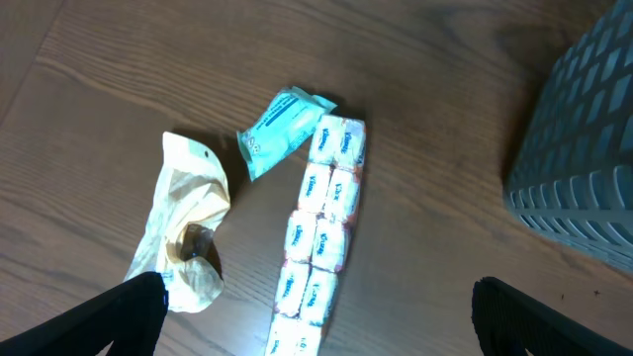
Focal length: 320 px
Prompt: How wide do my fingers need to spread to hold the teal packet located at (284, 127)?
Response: approx. 58 mm

